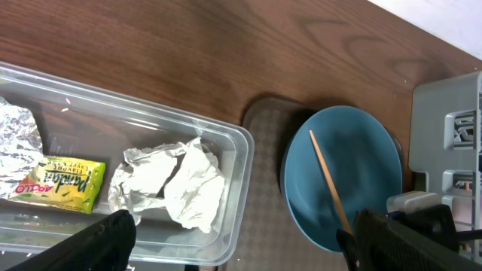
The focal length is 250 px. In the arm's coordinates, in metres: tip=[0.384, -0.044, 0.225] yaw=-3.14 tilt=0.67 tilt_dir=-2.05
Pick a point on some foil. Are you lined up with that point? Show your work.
Foil: pixel (20, 140)
Going straight down, the gripper lands at: (181, 185)
Error right in the picture ≈ -0.161 m
Error up in the picture ≈ 0.045 m
Picture right, in the arm's axes = (cos(yaw), sin(yaw)) = (cos(-3.14), sin(-3.14)) = (-1.000, -0.002)
Picture up, in the arm's axes = (-sin(yaw), cos(yaw)) = (0.002, -1.000)
Move = error right × picture right + error up × picture up = -0.161 × (-1.000, -0.002) + 0.045 × (0.002, -1.000) = (0.161, -0.045) m
Target = tip + move = (0.384, -0.044) + (0.161, -0.045) = (0.545, -0.089) m
Distance to move = √(0.161² + (-0.045)²) = 0.167 m
Lined up (within 0.02 m)? 0.167 ≥ 0.02, so no
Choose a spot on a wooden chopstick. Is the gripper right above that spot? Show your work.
Wooden chopstick: pixel (337, 200)
Going straight down, the gripper lands at: (181, 185)
Error right in the picture ≈ 0.234 m
Error up in the picture ≈ -0.027 m
Picture right, in the arm's axes = (cos(yaw), sin(yaw)) = (cos(-3.14), sin(-3.14)) = (-1.000, -0.002)
Picture up, in the arm's axes = (-sin(yaw), cos(yaw)) = (0.002, -1.000)
Move = error right × picture right + error up × picture up = 0.234 × (-1.000, -0.002) + (-0.027) × (0.002, -1.000) = (-0.234, 0.027) m
Target = tip + move = (0.384, -0.044) + (-0.234, 0.027) = (0.150, -0.017) m
Distance to move = √((-0.234)² + 0.027²) = 0.236 m
Lined up (within 0.02 m)? 0.236 ≥ 0.02, so no
